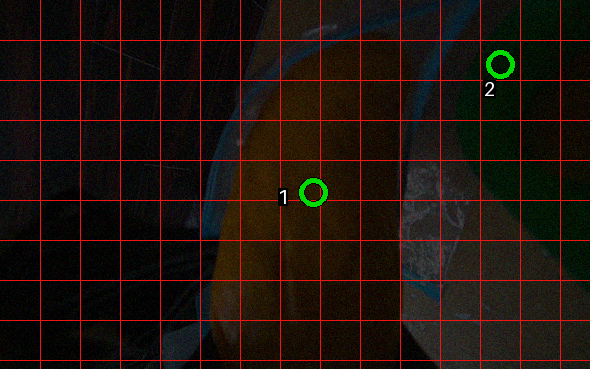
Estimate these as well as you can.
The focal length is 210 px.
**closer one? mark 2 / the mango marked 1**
mango marked 1

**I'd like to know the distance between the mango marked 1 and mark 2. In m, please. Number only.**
0.136

